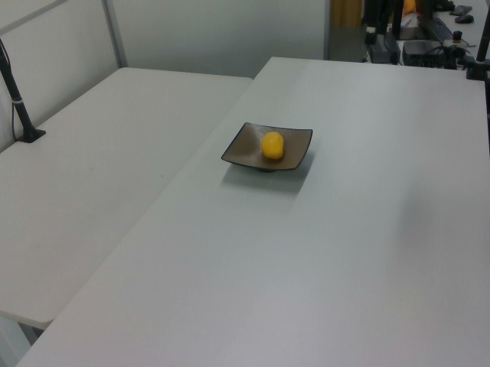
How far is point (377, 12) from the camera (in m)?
0.919
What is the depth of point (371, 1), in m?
0.918
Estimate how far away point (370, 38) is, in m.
0.964
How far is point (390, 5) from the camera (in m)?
0.990
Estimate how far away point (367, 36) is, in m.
0.966
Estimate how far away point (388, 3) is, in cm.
94.8
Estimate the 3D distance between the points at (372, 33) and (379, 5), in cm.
6.0
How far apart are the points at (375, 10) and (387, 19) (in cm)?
12.2
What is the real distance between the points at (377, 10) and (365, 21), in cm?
3.1
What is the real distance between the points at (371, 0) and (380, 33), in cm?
14.3
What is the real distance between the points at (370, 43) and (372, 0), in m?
0.090
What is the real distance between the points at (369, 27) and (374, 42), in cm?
3.5
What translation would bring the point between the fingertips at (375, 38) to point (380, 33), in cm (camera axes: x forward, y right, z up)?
3.2, 1.9, 2.2
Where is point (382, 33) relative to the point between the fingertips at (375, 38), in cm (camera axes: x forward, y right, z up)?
3.0, 2.4, 2.1
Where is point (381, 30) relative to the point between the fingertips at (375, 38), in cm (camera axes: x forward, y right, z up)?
2.8, 2.2, 2.6
